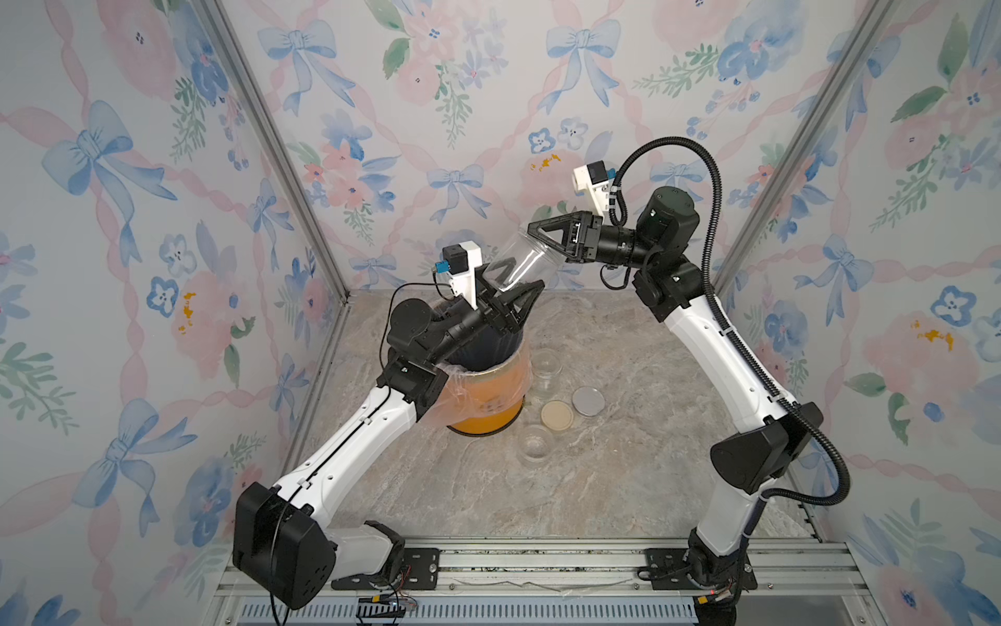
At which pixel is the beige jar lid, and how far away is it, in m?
(556, 415), 0.958 m
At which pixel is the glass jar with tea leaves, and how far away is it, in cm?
(546, 363), 93.7 cm
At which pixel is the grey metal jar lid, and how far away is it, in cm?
(586, 401), 99.2 cm
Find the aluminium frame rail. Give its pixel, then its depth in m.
(474, 581), 0.750 m
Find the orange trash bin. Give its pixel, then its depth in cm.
(493, 402), 82.2 cm
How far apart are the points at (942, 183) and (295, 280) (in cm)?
130.3
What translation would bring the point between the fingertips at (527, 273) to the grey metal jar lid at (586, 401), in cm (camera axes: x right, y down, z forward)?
16.9, 26.8, 38.2
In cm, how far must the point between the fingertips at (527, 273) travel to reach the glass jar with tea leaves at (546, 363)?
37.2
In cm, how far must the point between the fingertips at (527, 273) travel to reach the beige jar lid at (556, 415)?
46.5
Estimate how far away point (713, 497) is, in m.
0.609
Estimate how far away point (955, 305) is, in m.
0.588
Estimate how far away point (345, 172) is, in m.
0.961
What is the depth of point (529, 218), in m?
1.068
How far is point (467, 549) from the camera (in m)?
0.789
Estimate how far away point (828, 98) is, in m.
0.803
